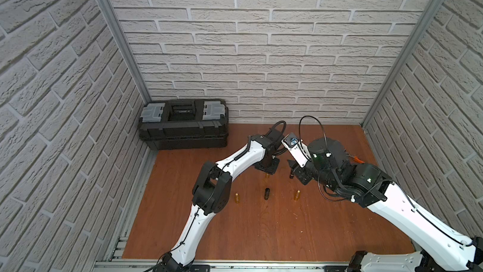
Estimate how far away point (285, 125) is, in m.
0.886
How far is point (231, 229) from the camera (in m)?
0.867
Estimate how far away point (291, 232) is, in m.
0.858
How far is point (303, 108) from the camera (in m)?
1.199
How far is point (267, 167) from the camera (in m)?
0.872
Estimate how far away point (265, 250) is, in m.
0.815
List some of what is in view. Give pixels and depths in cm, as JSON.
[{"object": "black plastic toolbox", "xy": [186, 123], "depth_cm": 98.2}]
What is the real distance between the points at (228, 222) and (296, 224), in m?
0.275
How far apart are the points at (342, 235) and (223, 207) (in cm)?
52.4
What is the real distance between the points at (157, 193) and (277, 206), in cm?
53.3
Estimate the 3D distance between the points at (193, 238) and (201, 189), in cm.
14.6
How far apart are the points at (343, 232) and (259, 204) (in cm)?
35.2
